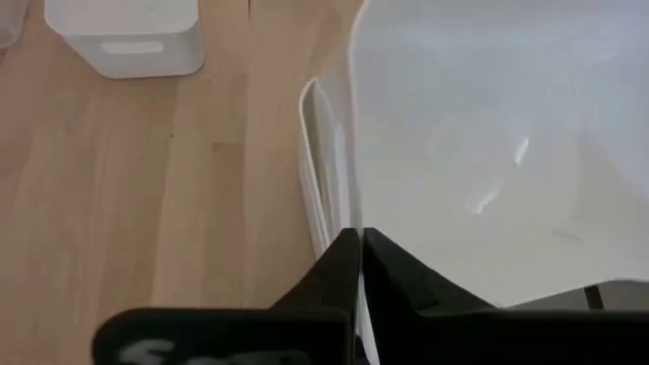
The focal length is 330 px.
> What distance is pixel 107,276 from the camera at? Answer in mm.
Around 327 mm.
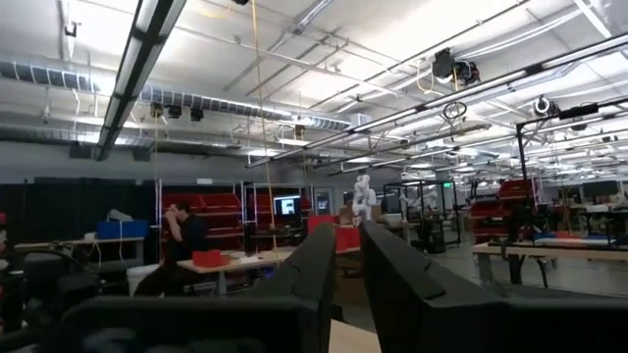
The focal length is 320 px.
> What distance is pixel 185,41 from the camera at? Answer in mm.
Around 2829 mm.
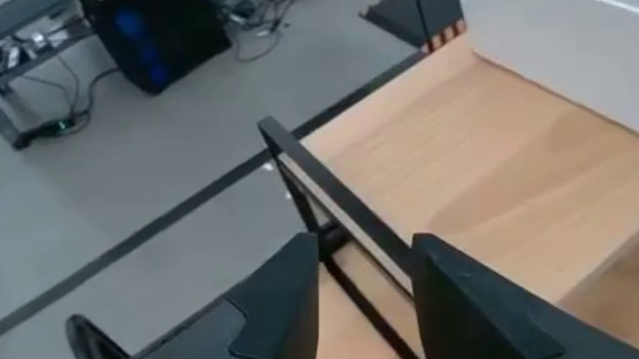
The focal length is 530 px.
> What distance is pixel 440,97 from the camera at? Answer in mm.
Around 361 mm.
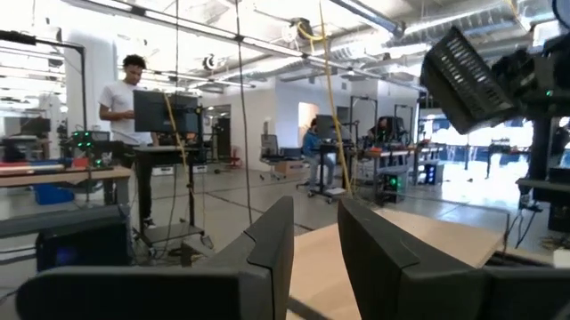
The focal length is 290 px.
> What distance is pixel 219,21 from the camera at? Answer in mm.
Around 4285 mm.
